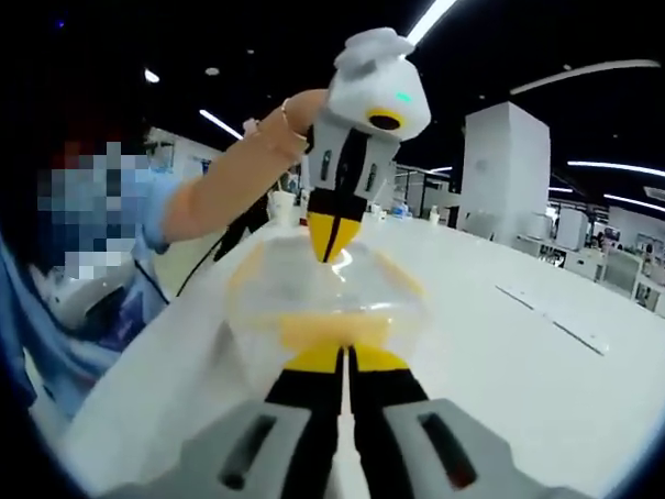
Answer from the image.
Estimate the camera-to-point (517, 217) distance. Looks like 222.1 cm.
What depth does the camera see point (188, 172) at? Estimated at 438.1 cm.
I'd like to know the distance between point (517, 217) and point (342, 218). Straight line: 310.2 cm.
